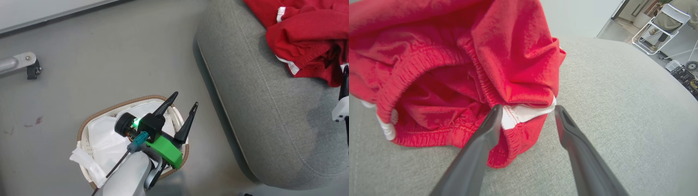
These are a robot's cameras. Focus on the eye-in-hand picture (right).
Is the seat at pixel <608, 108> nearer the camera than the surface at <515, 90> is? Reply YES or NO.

NO

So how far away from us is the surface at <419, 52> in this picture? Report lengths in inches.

roughly 3.7 inches

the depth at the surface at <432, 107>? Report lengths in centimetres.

roughly 11.7 centimetres

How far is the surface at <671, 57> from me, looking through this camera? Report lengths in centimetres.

roughly 238.4 centimetres

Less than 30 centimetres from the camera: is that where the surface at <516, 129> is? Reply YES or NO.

YES

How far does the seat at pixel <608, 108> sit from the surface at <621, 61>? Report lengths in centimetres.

roughly 26.8 centimetres

